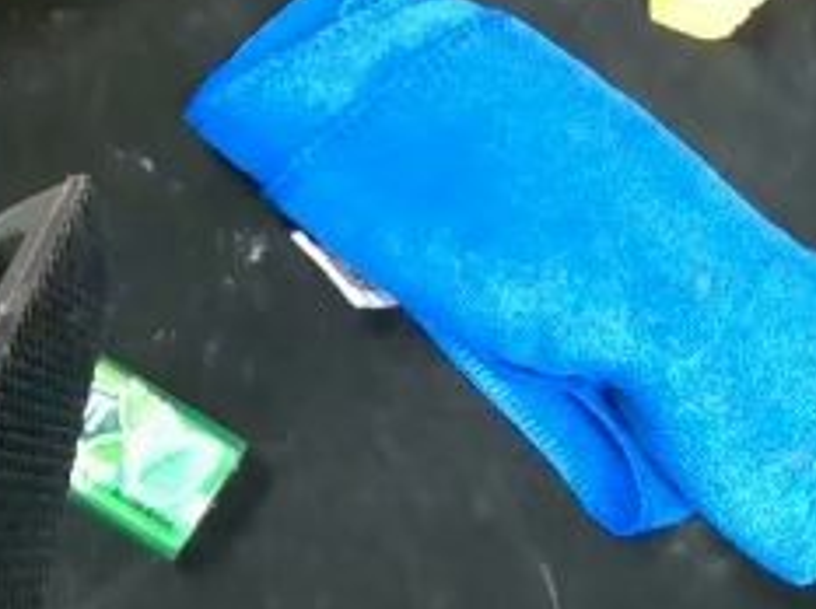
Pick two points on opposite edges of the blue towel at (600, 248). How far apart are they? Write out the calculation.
Physical size: about 8.1 cm
Opposite edges: (484, 391), (684, 148)
Size in the image = sqrt((684 - 484)^2 + (391 - 148)^2) = 315 px
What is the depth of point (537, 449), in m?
0.297
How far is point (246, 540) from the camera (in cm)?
26.9
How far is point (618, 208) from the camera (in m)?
0.273
